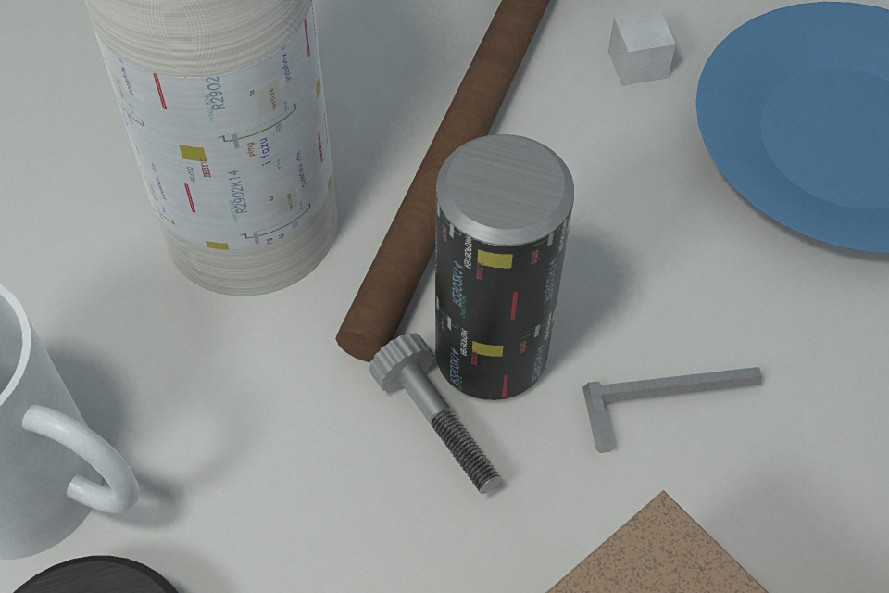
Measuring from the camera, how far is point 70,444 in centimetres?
44.0

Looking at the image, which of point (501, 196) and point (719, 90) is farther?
point (719, 90)

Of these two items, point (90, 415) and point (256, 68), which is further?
point (90, 415)

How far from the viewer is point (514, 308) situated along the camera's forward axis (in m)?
0.484

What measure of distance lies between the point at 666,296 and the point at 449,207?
0.580 feet

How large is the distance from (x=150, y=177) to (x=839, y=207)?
1.120 ft

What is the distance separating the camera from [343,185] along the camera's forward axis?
62.2 cm

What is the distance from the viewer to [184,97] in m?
0.464

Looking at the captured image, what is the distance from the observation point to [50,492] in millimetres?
486

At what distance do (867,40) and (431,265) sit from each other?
281 millimetres

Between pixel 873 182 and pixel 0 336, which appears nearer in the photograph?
pixel 0 336

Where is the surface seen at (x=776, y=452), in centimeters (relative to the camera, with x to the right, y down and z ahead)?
(15.1, 7.1, 54.4)

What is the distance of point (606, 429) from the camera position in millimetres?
540

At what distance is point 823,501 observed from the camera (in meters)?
0.531

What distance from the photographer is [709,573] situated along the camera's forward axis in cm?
41.4

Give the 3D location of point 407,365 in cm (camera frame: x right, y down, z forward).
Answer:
(-1.7, 3.1, 54.3)

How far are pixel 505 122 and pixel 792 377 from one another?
203 millimetres
